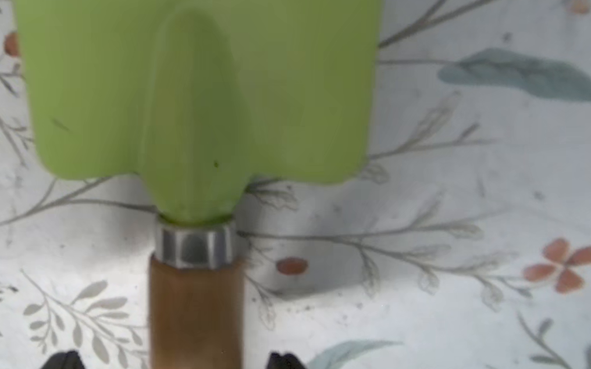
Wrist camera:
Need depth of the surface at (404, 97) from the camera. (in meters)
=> approximately 0.098 m
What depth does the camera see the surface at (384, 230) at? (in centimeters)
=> approximately 11.2 cm
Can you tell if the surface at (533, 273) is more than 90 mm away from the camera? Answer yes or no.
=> yes
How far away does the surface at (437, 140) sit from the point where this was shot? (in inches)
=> approximately 4.1 in
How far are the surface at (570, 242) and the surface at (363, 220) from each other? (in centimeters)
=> approximately 4.7 cm
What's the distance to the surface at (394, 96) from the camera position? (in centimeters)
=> approximately 9.7 cm
